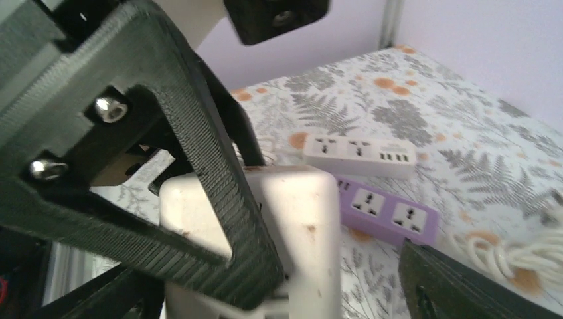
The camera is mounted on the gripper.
### Along the approach vector, what's the offset from the TCP to the purple strip at (388,211) (inches)? A rough figure will do. Use a full sentence.
The fingertips would draw even with the purple strip at (388,211) after a forward move of 8 inches.

### Find: distance between gripper tips and the white strip at (358,153). Use inches. A rough figure will do. Use a full sentence.
The white strip at (358,153) sits 13 inches from the gripper's fingertips.

### Do I correct left or right to get aligned with the purple strip at (388,211)? Use a full sentence.
To reach the purple strip at (388,211), the hand has to go right.

